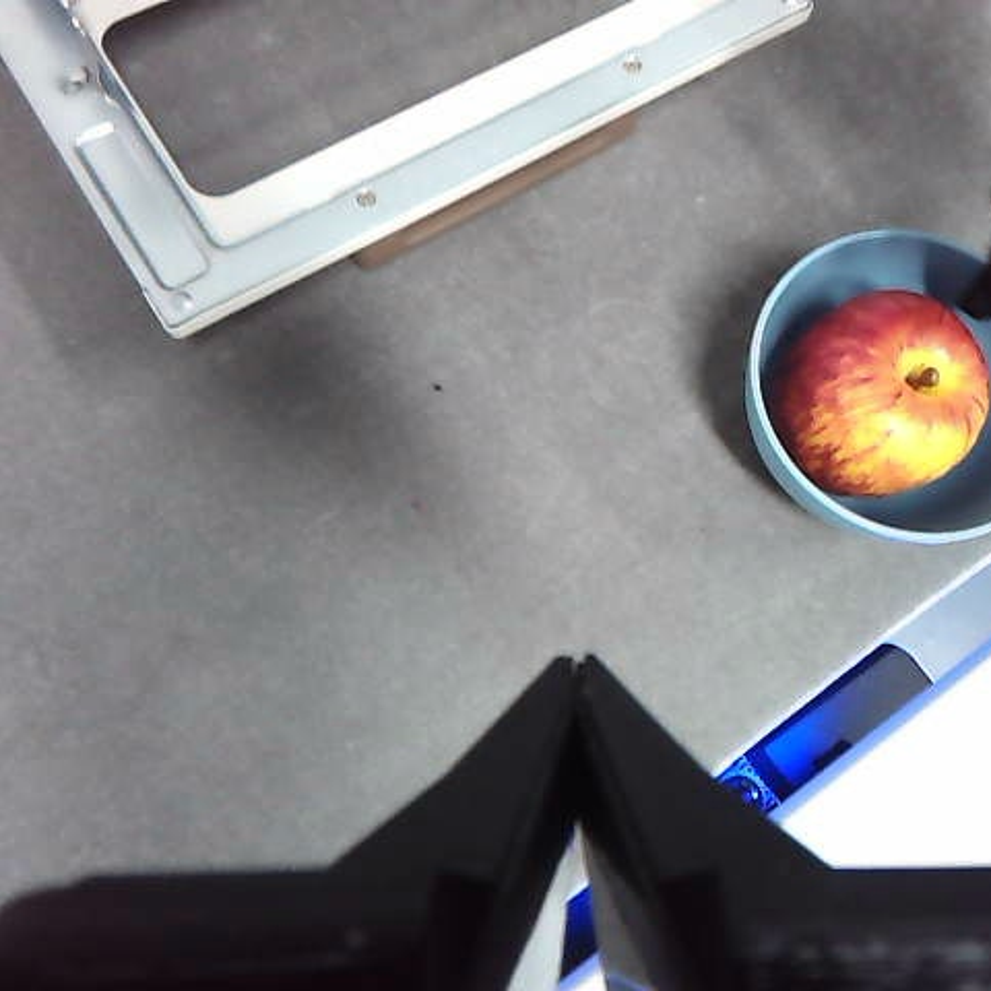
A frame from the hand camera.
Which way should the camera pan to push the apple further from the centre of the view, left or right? left
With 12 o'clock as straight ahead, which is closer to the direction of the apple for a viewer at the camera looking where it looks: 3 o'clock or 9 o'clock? 3 o'clock
